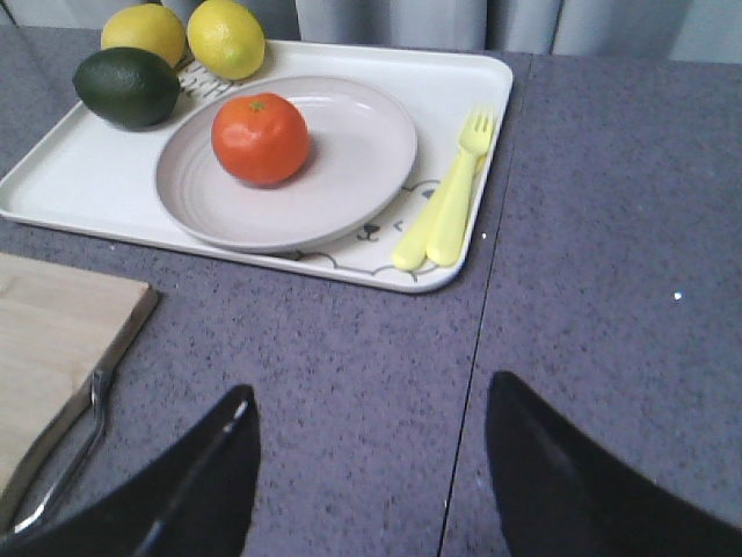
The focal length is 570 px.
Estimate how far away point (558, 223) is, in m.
0.393
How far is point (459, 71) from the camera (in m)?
0.513
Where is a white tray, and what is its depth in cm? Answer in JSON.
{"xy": [86, 180], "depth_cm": 46.9}
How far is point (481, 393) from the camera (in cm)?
31.7
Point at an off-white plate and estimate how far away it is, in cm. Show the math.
Position in the image: (354, 173)
Edge pixels: (157, 186), (416, 141)
Apparent size = √((416 - 157)² + (186 - 141)²) = 263 px
Real size ≈ 19.6 cm
Distance = focal length · real size / apparent size = 570 · 19.6 / 263 = 42.5 cm
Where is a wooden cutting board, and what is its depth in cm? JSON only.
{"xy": [71, 322], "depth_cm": 35.8}
